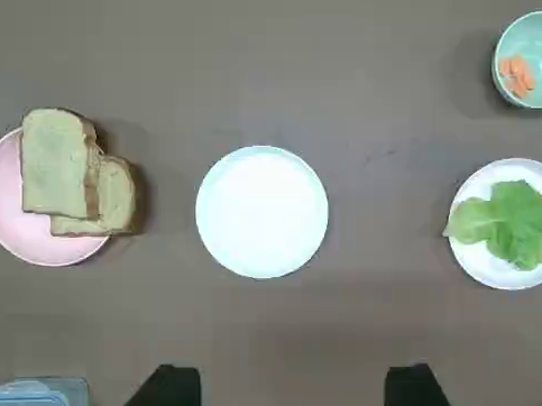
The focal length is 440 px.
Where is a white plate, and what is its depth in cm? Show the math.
Location: (260, 204)
Endpoints: (195, 212), (328, 212)
Span in pixels = 328 − 195 = 133 px
Actual span ≈ 18.4 cm
Depth = focal length × actual span / span in pixels = 440 × 18.4 / 133 = 60.9 cm
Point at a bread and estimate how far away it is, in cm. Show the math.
Location: (62, 154)
Endpoints: (57, 214), (63, 111)
Span in pixels = √((63 − 57)² + (214 − 111)²) = 103 px
Actual span ≈ 13.6 cm
Depth = focal length × actual span / span in pixels = 440 × 13.6 / 103 = 58.1 cm
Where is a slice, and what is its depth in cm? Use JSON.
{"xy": [116, 187], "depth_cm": 57.2}
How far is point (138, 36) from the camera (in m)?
0.602
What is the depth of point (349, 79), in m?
0.603
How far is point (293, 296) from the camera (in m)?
0.634
